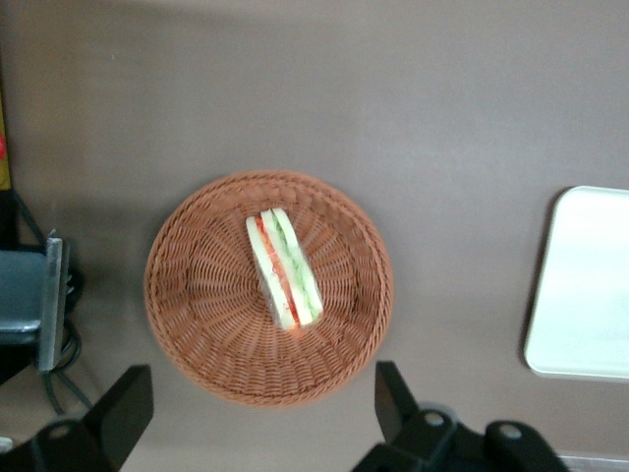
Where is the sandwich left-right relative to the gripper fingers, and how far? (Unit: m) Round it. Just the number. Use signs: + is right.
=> -0.02
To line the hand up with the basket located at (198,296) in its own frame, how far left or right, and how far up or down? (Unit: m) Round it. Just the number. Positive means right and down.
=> (-0.14, 0.07)
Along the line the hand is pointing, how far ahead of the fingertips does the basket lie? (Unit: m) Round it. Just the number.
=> 0.32
